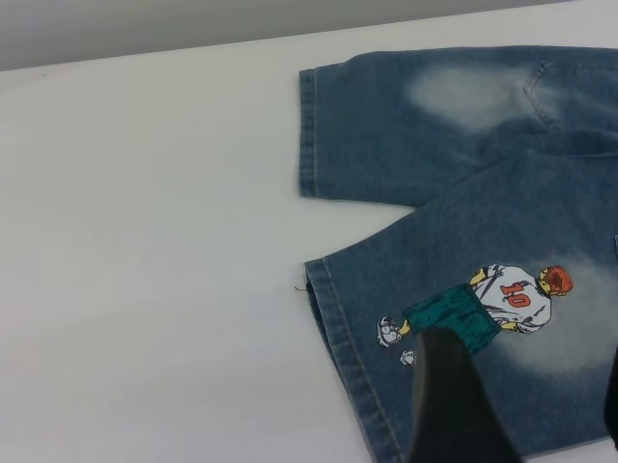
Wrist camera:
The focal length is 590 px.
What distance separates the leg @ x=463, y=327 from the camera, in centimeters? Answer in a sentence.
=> Seen from the camera, the leg @ x=463, y=327 lies at a depth of 47.2 cm.
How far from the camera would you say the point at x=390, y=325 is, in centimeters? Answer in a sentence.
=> The point at x=390, y=325 lies at roughly 47.7 cm from the camera.
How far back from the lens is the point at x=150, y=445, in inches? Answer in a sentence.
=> The camera is separated from the point at x=150, y=445 by 17.1 in.
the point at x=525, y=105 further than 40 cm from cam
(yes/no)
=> Yes.
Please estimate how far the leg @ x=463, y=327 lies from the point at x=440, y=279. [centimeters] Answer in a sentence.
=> The Euclidean distance from the leg @ x=463, y=327 to the point at x=440, y=279 measures 4.6 cm.
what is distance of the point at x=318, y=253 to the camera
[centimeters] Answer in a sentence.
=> From the viewpoint of this photo, the point at x=318, y=253 is 52.8 cm away.
